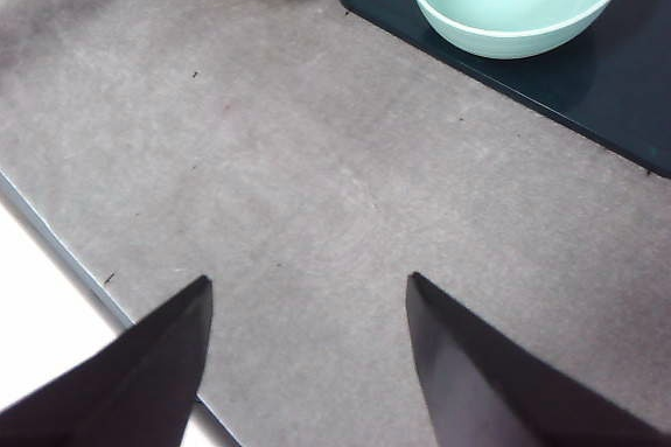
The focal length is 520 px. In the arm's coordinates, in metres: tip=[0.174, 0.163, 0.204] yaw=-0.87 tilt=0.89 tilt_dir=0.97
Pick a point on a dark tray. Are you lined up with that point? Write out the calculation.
Dark tray: at (605, 84)
Where the gripper would land if lowered straight down: (412, 373)
Offset right in the image ≈ 0.125 m
Offset up in the image ≈ 0.154 m
Image right, in the arm's axes = (cos(yaw), sin(yaw)) = (cos(-0.87), sin(-0.87)) = (0.645, -0.764)
Image up, in the arm's axes = (-sin(yaw), cos(yaw)) = (0.764, 0.645)
Move = offset right × image right + offset up × image up = 0.125 × (0.645, -0.764) + 0.154 × (0.764, 0.645) = (0.198, 0.004) m
New position = tip + move = (0.174, 0.163) + (0.198, 0.004) = (0.372, 0.167) m
Distance to move = √(0.198² + 0.004²) = 0.198 m
Lined up (within 0.02 m)? 0.198 ≥ 0.02, so no
